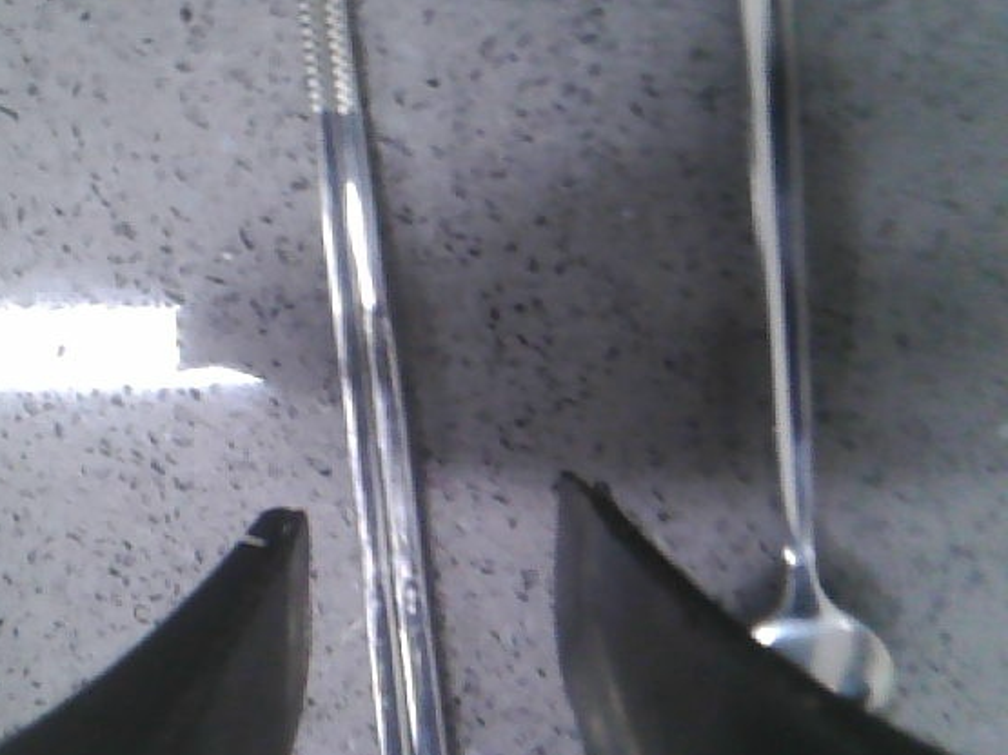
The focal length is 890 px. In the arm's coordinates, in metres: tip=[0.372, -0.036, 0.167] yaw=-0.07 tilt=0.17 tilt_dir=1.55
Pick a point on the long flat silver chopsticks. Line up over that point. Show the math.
Long flat silver chopsticks: pixel (362, 365)
Spot straight below the gripper: (443, 446)
Error right in the image ~ -0.014 m
Error up in the image ~ 0.016 m
Image right, in the arm's axes = (cos(yaw), sin(yaw)) = (cos(-0.07), sin(-0.07)) = (0.998, -0.070)
Image up, in the arm's axes = (-sin(yaw), cos(yaw)) = (0.070, 0.998)
Move = error right * image right + error up * image up = -0.014 * (0.998, -0.070) + 0.016 * (0.070, 0.998) = (-0.013, 0.017) m
New position = tip + move = (0.372, -0.036) + (-0.013, 0.017) = (0.359, -0.019) m
Length of the move = sqrt((-0.013)**2 + 0.017**2) = 0.021 m
Lined up to begin with (within 0.02 m)? 0.021 >= 0.02, so no
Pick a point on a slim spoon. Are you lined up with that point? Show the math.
Slim spoon: pixel (789, 327)
Spot straight below the gripper: (443, 446)
Error right in the image ~ 0.063 m
Error up in the image ~ 0.021 m
Image right, in the arm's axes = (cos(yaw), sin(yaw)) = (cos(-0.07), sin(-0.07)) = (0.998, -0.070)
Image up, in the arm's axes = (-sin(yaw), cos(yaw)) = (0.070, 0.998)
Move = error right * image right + error up * image up = 0.063 * (0.998, -0.070) + 0.021 * (0.070, 0.998) = (0.064, 0.017) m
New position = tip + move = (0.372, -0.036) + (0.064, 0.017) = (0.436, -0.019) m
Length of the move = sqrt(0.064**2 + 0.017**2) = 0.066 m
Lined up (within 0.02 m)? 0.066 >= 0.02, so no
